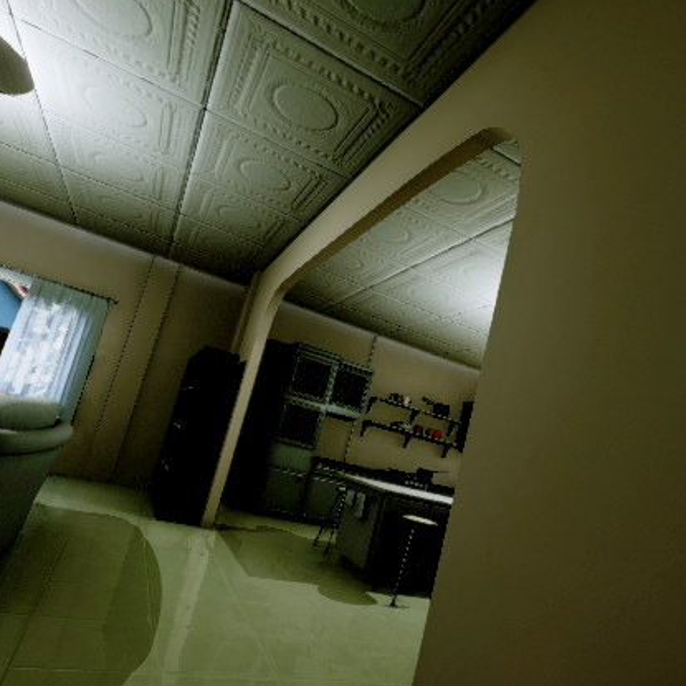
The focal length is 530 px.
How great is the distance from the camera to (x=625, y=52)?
142 centimetres

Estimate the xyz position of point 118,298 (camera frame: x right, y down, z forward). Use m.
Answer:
(-2.68, -0.51, 6.81)

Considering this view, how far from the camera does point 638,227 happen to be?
1168mm

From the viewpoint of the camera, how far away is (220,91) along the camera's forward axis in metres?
3.20

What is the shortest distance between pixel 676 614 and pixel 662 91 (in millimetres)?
1163

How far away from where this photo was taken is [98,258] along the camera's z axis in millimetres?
6787

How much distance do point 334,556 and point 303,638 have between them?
2.43 m

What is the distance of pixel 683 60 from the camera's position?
3.97 feet

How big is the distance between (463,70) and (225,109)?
60.7 inches

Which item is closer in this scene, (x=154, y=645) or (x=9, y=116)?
(x=154, y=645)

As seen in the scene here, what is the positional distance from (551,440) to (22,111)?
4.46 meters

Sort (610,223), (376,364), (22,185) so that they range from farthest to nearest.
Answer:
(376,364) > (22,185) > (610,223)

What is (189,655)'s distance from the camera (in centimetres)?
230

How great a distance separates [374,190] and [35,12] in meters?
1.93

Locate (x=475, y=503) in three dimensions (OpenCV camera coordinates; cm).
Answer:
(37, 44, 139)

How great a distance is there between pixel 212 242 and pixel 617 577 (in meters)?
5.45

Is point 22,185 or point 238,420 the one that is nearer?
point 238,420

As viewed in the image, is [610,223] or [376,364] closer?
[610,223]

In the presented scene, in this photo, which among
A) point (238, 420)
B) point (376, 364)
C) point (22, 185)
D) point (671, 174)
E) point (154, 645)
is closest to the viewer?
point (671, 174)

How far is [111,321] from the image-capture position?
6.75 metres

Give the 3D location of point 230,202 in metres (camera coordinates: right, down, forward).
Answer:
(-0.91, -1.17, 4.68)

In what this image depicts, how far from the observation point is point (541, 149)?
1.65 meters

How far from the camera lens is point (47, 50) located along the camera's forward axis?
3330mm
